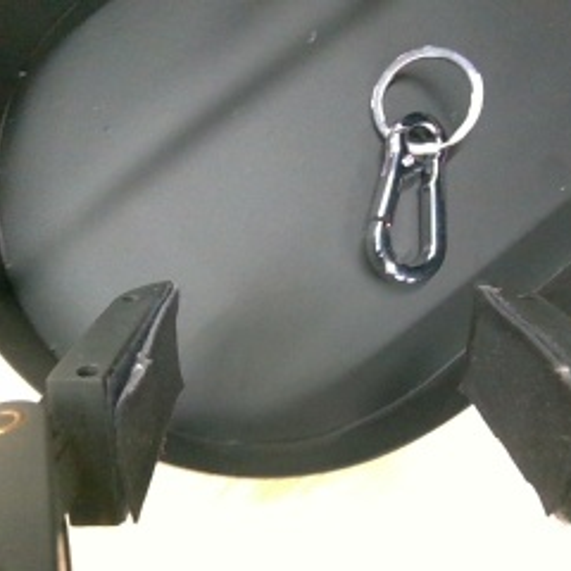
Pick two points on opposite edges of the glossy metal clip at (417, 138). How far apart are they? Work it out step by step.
Actual size ≈ 7.4 cm
Endpoints: (383, 276), (440, 47)
Apparent size = √((440 − 383)² + (276 − 47)²) = 236 px
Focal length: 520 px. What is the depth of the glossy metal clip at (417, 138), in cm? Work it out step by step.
Depth = focal length × actual size / apparent size = 520 × 7.4 / 236 = 16.3 cm
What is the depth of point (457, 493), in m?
0.15
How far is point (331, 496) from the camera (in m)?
0.14
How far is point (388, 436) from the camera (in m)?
0.13
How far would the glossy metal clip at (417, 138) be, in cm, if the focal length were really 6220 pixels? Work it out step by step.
Depth = focal length × actual size / apparent size = 6220 × 7.4 / 236 = 195.0 cm
